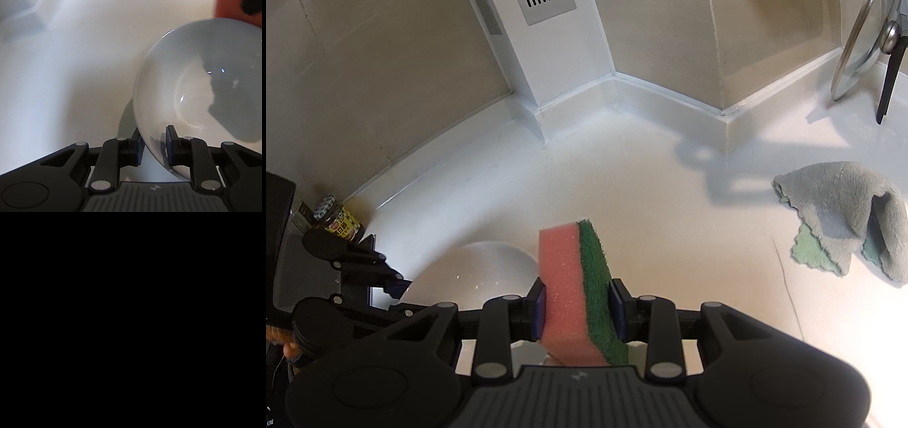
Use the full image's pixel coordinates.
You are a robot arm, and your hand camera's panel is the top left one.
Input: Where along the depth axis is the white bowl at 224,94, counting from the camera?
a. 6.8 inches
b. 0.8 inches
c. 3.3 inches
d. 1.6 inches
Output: a
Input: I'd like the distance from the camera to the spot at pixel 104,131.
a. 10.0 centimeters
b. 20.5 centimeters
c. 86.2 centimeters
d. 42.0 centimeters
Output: b
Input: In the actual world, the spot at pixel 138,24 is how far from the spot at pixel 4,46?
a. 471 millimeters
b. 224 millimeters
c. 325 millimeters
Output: c
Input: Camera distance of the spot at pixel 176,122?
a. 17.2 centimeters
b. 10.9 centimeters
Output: a
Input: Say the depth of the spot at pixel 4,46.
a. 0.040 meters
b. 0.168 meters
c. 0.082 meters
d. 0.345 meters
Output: d
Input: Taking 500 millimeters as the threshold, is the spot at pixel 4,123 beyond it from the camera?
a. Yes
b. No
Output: b
